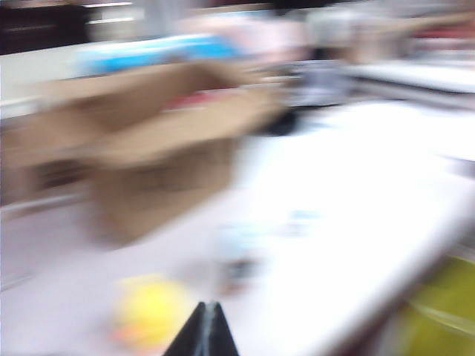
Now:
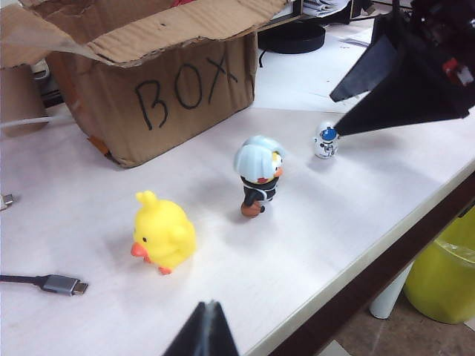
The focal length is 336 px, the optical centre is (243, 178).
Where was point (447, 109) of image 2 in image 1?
moved
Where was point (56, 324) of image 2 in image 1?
out of view
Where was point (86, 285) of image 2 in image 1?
out of view
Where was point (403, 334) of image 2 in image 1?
out of view
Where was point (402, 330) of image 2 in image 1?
out of view
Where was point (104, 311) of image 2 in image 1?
out of view
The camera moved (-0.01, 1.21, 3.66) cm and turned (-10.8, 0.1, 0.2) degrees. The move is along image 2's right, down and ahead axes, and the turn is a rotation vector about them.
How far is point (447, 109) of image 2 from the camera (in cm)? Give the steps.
In image 1: it moved, so can't triangulate
Estimated depth ≈ 22.4 cm
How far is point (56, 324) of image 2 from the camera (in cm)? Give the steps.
In image 1: out of view, so can't triangulate
Estimated depth ≈ 21.4 cm
